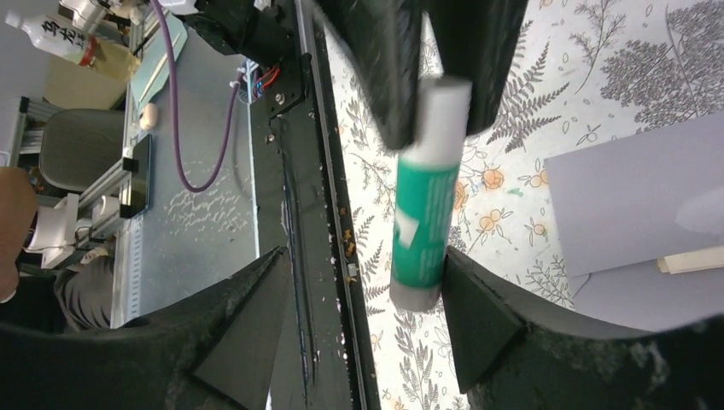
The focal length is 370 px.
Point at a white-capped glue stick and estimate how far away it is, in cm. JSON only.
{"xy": [429, 161], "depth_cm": 10.3}
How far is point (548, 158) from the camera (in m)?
0.294
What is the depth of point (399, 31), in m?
0.083
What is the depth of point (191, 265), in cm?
57.6
